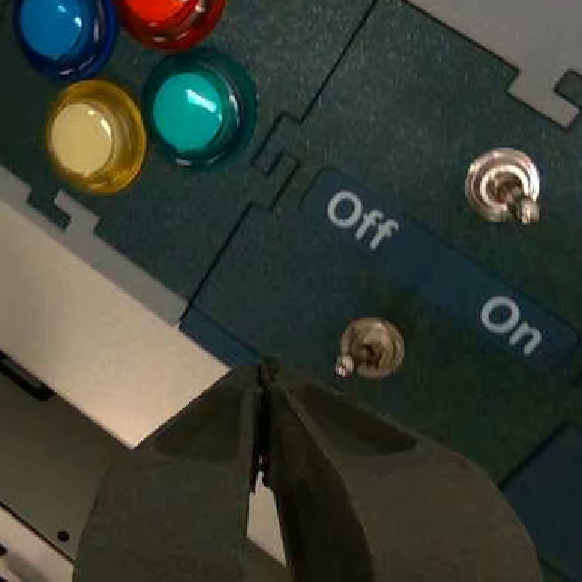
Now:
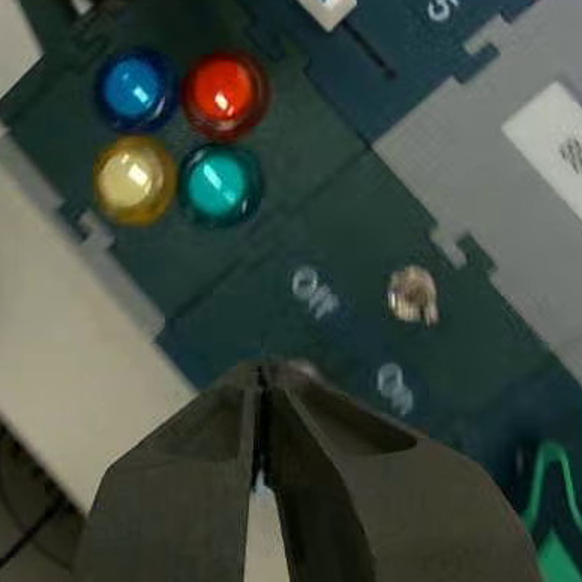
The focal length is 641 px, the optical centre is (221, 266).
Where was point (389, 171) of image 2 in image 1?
[422, 15]
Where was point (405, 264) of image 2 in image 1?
[483, 148]
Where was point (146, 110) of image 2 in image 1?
[82, 42]
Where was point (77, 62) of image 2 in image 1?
out of view
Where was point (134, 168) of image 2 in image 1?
[90, 122]
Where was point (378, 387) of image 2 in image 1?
[487, 330]
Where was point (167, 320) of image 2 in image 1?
[186, 299]
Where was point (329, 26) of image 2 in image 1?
out of view
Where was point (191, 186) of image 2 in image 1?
[161, 123]
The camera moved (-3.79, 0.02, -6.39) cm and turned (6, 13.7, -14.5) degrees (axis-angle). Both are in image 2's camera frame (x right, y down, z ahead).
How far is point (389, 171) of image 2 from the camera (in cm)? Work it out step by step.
Same point in image 1: (422, 15)
Lens distortion: small
Corrected for the turn = (422, 15) rotated by (-6, -13.7, 14.5) degrees = (303, 135)
Parallax in x = 303 − 389 = -86 px
Pixels from centre = 303 − 221 = 82 px
Depth = (focal length × move right − pixels from centre × move ahead) / parallax = (641 × (-3.79) − 82 × (-6.39)) / (-86) = (-2429.39 − (-523.98)) / (-86) = -1905.41 / (-86) = 22.2 cm
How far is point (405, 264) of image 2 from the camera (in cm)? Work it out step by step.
Same point in image 1: (483, 148)
Lens distortion: small
Corrected for the turn = (483, 148) rotated by (-6, -13.7, 14.5) degrees = (328, 267)
Parallax in x = 328 − 405 = -77 px
Pixels from centre = 328 − 221 = 107 px
Depth = (focal length × move right − pixels from centre × move ahead) / parallax = (641 × (-3.79) − 107 × (-6.39)) / (-77) = (-2429.39 − (-683.73)) / (-77) = -1745.66 / (-77) = 22.7 cm
